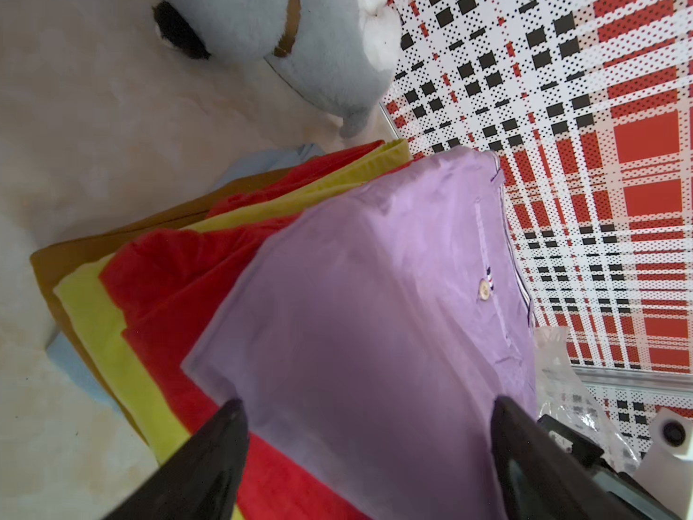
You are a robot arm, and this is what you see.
Specify the displacement of the fingertips to the grey-white plush toy at <302, 11>, resolved along the gripper's left-right, up-down and forward-back axes. Answer in cm. Answer in JSON. Count right and up and forward as positive. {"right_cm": -6.1, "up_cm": 12.8, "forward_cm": 28.9}
